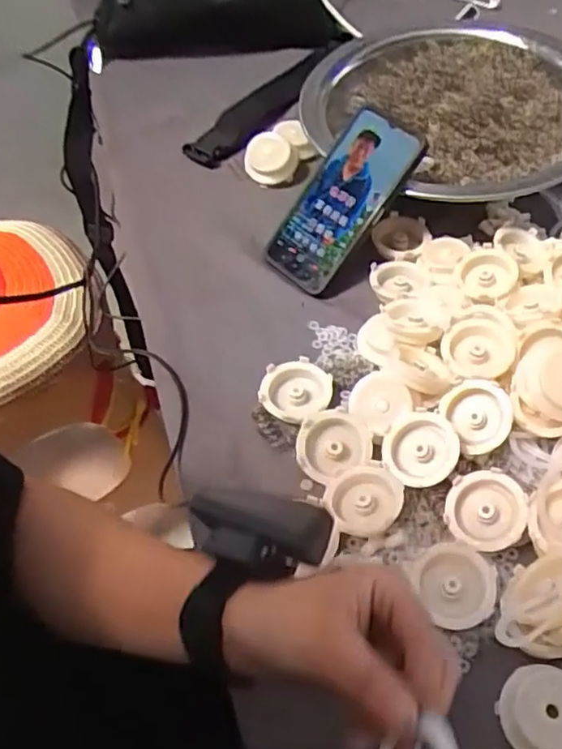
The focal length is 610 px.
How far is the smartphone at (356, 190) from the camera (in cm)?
53.6
